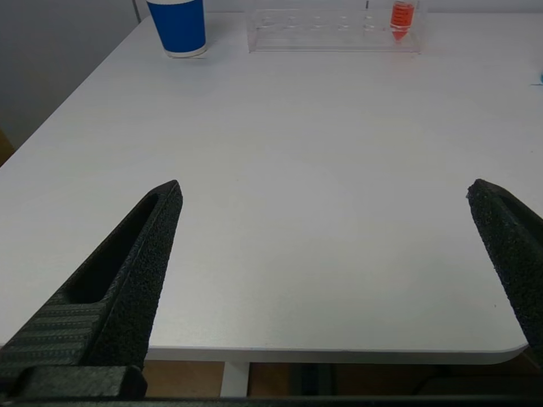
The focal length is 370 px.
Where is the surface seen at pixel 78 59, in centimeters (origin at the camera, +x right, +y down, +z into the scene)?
(-38.9, -29.4, 76.4)

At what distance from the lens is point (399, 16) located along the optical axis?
484 mm

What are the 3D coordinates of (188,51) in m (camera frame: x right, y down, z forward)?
(-0.114, -0.212, 0.514)

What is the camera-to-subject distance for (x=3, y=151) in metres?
1.715

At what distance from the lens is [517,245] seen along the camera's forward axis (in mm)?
88

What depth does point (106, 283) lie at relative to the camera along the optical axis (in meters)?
0.087

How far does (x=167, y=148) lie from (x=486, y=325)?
30.4 cm

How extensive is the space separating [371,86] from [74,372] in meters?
0.440

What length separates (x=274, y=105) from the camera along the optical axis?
413mm

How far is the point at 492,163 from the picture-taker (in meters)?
0.318

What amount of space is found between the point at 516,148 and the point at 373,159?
0.141 metres

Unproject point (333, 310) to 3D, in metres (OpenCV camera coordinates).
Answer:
(0.039, 0.067, 0.226)

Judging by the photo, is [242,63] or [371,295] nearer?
[371,295]

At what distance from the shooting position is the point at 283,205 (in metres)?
0.296

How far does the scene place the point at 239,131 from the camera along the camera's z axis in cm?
37.7

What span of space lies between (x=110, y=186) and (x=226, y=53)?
295 millimetres

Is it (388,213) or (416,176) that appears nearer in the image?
(388,213)

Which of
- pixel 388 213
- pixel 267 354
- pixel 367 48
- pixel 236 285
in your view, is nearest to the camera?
pixel 267 354

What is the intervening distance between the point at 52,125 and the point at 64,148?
0.055 meters

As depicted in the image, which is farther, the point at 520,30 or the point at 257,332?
the point at 520,30

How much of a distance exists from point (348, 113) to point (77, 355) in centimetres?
36.9

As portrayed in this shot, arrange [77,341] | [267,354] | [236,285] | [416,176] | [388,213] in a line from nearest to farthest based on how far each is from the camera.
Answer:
[77,341] < [267,354] < [236,285] < [388,213] < [416,176]

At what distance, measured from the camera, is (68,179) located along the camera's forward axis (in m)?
0.336
